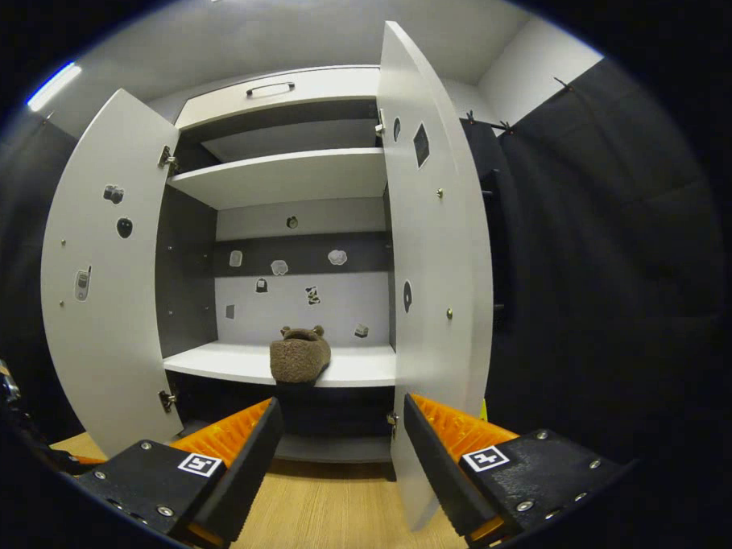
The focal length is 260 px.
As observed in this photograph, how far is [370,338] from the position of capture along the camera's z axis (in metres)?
0.692

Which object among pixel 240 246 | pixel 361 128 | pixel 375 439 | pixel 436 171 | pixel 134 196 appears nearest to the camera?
pixel 436 171

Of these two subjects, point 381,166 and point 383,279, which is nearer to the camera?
point 381,166

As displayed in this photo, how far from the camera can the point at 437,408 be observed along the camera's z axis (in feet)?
0.406

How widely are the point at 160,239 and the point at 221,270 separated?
27.8 cm

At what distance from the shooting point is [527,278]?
0.799 metres

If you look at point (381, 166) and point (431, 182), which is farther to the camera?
point (381, 166)

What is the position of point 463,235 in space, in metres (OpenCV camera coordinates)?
(0.064, -0.029, 0.158)

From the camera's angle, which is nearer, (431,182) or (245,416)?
(245,416)

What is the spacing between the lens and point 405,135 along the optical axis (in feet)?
0.859

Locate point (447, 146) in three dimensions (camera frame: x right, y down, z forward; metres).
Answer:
(0.063, -0.107, 0.161)

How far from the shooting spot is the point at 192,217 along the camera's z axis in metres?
0.540

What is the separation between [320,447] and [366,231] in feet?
2.064

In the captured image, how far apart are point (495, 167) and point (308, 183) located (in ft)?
2.504

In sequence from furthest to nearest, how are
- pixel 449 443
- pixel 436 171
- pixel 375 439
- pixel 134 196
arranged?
pixel 375 439, pixel 134 196, pixel 436 171, pixel 449 443

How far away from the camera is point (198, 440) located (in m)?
0.073

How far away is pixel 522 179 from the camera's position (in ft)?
2.680

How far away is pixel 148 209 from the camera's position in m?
0.353

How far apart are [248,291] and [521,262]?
919 mm

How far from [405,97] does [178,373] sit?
2.346ft

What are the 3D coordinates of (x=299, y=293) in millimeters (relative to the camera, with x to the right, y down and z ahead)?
(-184, 60, 691)

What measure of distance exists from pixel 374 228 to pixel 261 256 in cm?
33.8

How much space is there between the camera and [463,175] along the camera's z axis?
0.508 feet
